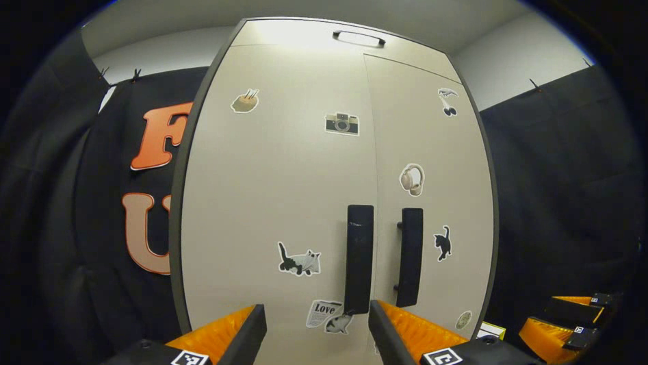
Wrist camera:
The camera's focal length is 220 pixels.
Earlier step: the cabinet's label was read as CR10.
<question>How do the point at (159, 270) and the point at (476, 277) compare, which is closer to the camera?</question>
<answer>The point at (476, 277).</answer>
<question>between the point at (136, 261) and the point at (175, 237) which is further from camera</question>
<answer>The point at (136, 261).</answer>
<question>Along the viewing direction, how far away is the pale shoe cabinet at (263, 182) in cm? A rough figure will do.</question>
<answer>25cm.</answer>
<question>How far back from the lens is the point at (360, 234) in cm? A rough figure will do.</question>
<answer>23cm.</answer>
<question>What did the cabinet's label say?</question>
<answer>CR10</answer>
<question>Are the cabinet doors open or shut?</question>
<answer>Shut</answer>
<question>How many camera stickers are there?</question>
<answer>One</answer>
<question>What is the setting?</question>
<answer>A pale cabinet with stickers stands in an area hung with black cloth.</answer>
